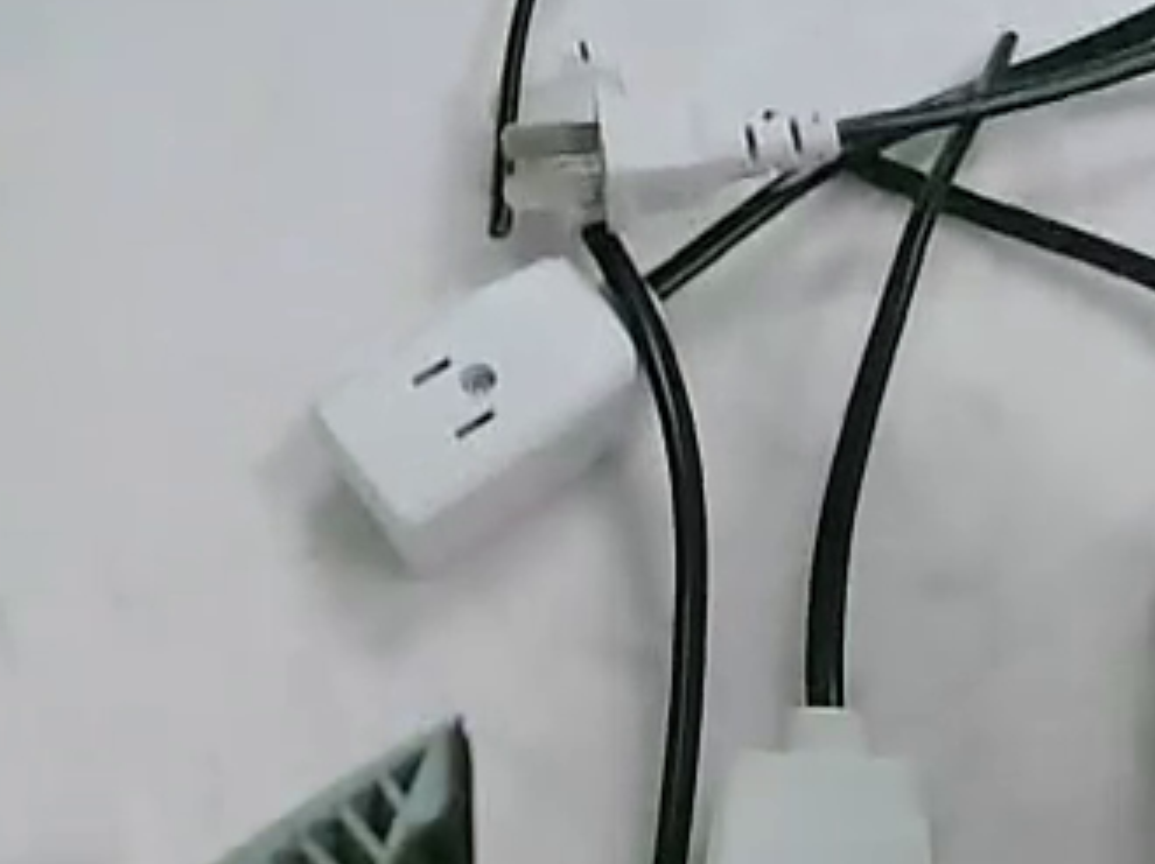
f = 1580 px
Query: The corded socket at (463, 428) width, in centimetres?
Result: 3.1 cm
Query: Quick one: depth of the corded socket at (463, 428), in centimetres?
Result: 24.1 cm
Query: How long is the corded socket at (463, 428) from one end to the other, in centimetres?
Result: 4.8 cm
